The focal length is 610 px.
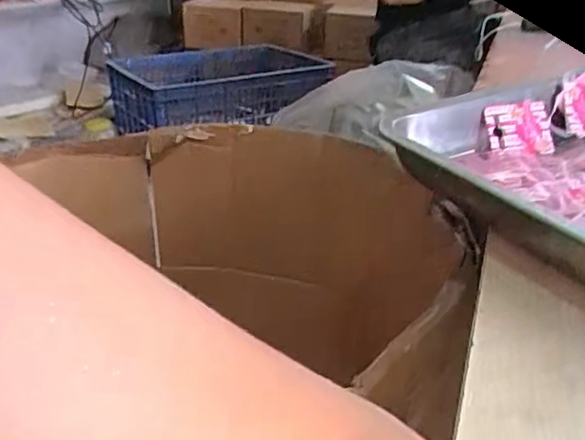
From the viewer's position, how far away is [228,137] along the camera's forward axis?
0.928 meters

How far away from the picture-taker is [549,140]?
52.8 centimetres

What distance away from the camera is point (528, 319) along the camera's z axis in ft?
1.110

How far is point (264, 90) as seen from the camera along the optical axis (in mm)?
2920

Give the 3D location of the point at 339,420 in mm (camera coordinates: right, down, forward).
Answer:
(14, 60, 184)

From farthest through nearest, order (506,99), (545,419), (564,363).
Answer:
(506,99), (564,363), (545,419)

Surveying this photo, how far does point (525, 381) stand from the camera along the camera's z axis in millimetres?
292

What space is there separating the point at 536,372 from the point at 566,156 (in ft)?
0.926

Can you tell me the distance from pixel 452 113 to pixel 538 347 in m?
0.254

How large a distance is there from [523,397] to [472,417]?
29 mm

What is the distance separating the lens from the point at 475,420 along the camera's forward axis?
270mm

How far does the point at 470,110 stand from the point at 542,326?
23.8cm

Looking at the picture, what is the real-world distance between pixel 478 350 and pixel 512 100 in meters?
0.294

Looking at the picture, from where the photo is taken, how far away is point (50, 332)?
0.536 ft

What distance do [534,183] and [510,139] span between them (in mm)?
78

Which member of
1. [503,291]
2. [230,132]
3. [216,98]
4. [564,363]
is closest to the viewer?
[564,363]

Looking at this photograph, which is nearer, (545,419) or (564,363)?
(545,419)

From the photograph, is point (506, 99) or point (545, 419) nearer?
point (545, 419)

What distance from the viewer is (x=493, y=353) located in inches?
12.26

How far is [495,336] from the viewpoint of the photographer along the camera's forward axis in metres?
0.323

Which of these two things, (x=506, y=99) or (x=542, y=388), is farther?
(x=506, y=99)

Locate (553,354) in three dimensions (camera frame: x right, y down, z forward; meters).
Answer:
(0.134, 0.069, 0.312)

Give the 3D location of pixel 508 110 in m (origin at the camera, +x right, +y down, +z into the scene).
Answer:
(0.186, -0.094, 0.525)
